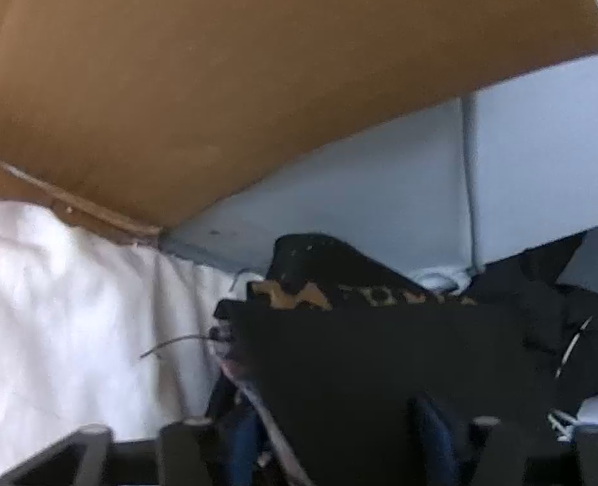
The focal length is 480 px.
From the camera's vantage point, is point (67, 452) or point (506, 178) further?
point (506, 178)

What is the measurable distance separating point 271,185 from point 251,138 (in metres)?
0.07

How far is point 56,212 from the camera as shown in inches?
7.20

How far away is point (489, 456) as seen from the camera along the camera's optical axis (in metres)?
0.07

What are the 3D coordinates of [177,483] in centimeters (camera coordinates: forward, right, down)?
(6.9, -2.1, 3.9)

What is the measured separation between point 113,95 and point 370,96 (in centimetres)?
7.9

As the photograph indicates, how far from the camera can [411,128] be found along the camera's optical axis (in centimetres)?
18.8

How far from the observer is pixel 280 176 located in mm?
211

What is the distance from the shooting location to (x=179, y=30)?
11.1cm

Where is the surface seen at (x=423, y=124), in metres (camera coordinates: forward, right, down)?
(0.186, 0.050, -0.049)

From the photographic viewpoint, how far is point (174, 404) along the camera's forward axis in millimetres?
173

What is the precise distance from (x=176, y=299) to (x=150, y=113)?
0.08 meters

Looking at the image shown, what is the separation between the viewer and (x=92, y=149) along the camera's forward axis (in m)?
0.16

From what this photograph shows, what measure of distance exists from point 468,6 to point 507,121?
4.15 inches

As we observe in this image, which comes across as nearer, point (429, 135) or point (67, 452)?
point (67, 452)

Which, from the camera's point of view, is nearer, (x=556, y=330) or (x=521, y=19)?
(x=521, y=19)

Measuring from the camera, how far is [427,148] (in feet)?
0.65

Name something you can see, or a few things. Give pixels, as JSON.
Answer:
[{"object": "black garment", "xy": [377, 362]}]
